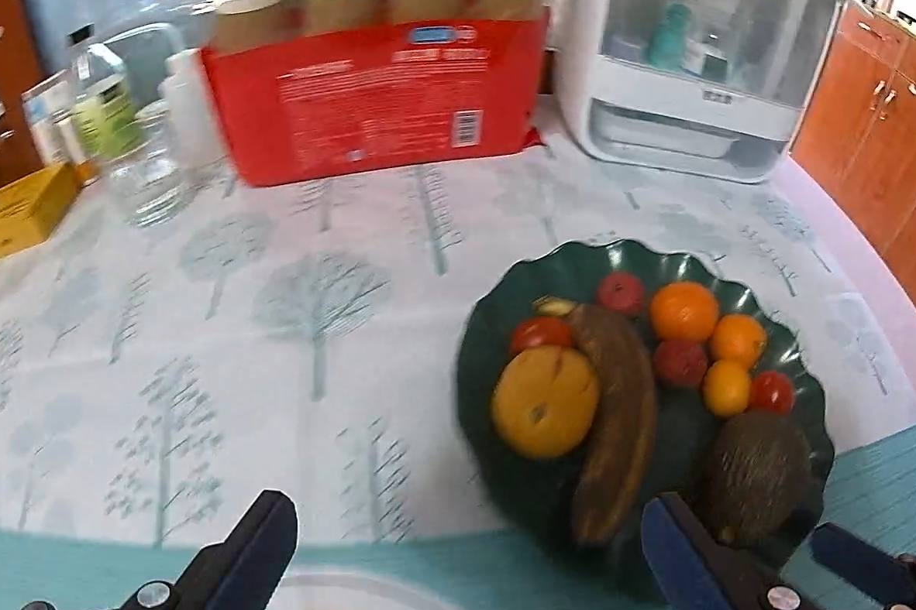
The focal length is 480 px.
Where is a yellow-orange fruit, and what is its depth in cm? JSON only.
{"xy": [545, 399], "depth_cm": 22.0}
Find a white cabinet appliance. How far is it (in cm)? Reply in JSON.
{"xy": [700, 32], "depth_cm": 31.2}
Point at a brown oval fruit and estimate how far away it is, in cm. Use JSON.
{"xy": [762, 473], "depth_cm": 19.2}
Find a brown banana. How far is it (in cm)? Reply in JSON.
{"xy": [614, 411], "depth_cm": 23.0}
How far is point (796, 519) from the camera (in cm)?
20.8
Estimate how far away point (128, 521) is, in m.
0.219
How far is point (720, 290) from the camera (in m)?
0.306
